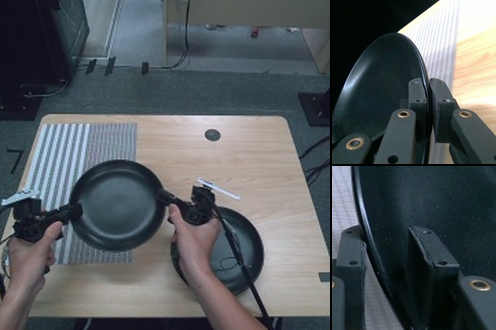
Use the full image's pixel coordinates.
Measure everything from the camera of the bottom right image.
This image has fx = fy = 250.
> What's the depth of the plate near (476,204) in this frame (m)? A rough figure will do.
0.21 meters
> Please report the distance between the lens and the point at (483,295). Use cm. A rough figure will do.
7 centimeters
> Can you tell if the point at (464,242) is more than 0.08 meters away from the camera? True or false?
true
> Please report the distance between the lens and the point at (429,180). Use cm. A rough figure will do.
18 centimeters
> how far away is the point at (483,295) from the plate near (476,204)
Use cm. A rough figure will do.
15 centimeters
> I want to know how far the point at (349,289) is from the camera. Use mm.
75 millimeters
